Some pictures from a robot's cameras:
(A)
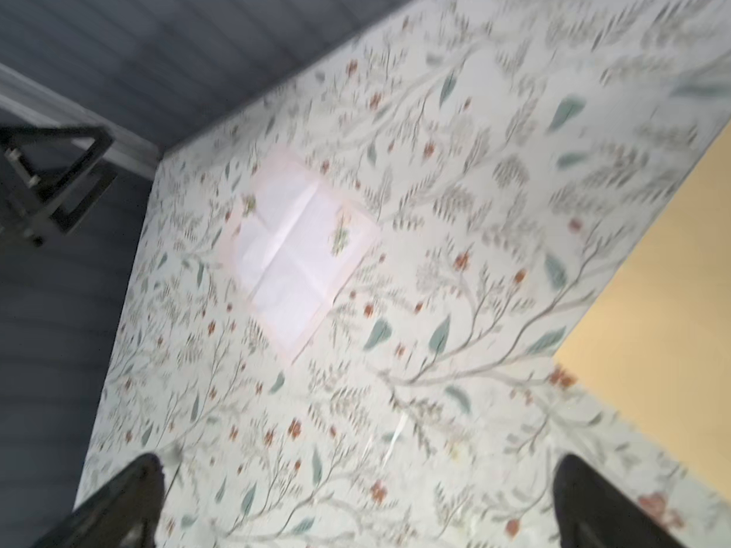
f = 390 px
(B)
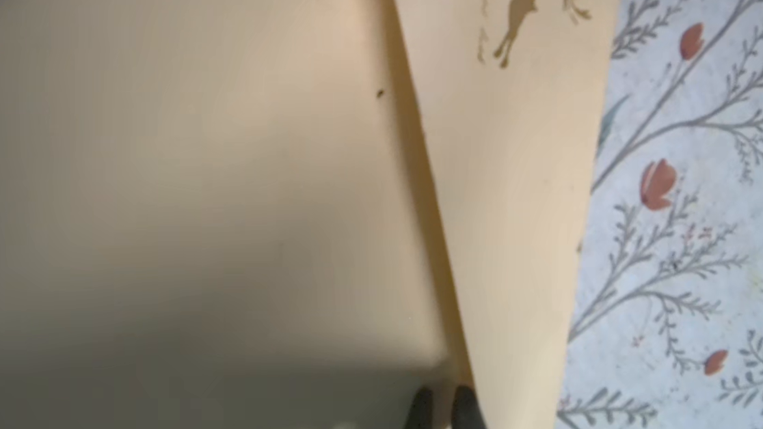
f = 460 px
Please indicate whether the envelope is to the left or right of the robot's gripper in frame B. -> Left.
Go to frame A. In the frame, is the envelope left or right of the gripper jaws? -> Right.
